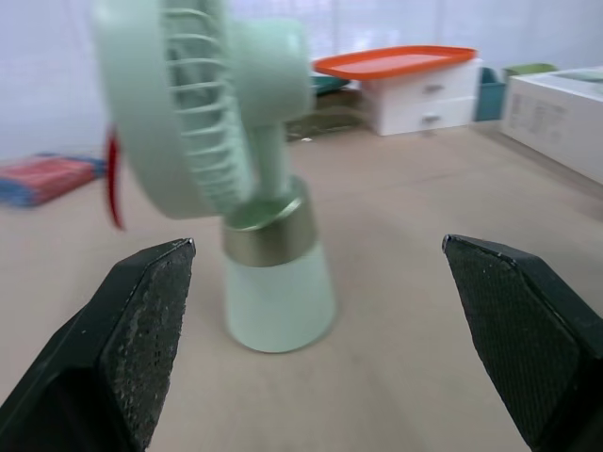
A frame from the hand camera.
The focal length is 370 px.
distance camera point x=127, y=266 7.4 cm or so.
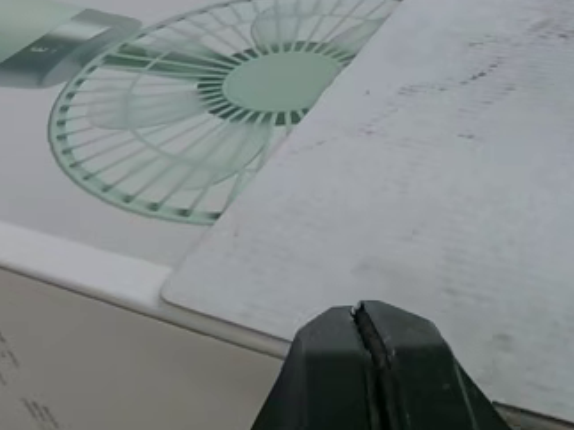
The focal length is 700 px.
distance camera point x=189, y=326 11.7 cm or so.
